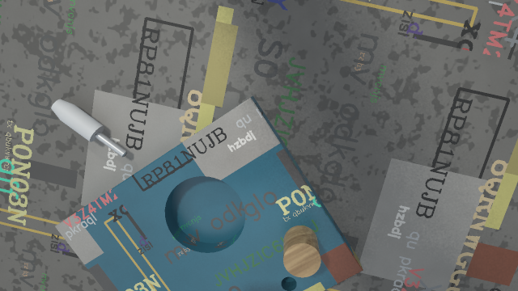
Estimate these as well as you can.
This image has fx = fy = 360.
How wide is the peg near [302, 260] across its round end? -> 0.017 meters.
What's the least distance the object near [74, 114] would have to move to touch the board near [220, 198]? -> 0.010 meters.
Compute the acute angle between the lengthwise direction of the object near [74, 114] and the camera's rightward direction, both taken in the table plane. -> 37°.
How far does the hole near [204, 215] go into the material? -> 0.011 meters.
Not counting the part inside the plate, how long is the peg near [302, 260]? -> 0.019 meters.
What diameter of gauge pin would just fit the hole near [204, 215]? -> 0.041 meters.
